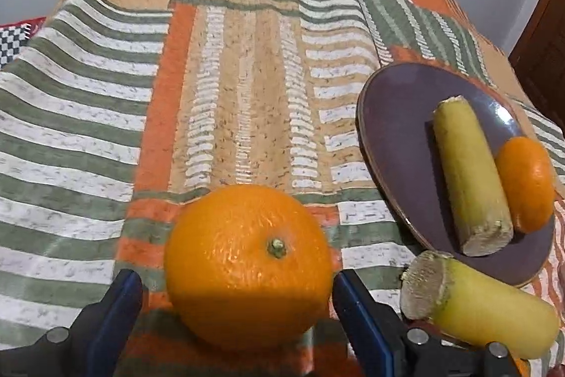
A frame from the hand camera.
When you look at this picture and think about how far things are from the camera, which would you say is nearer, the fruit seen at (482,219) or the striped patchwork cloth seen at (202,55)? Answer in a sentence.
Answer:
Weighing the fruit seen at (482,219) against the striped patchwork cloth seen at (202,55) for camera distance, the nearer is the fruit.
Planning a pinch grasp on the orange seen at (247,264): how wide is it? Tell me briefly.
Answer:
The orange seen at (247,264) is roughly 59 millimetres across.
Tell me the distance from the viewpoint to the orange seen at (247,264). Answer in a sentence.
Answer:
The orange seen at (247,264) appears at a camera distance of 94 millimetres.
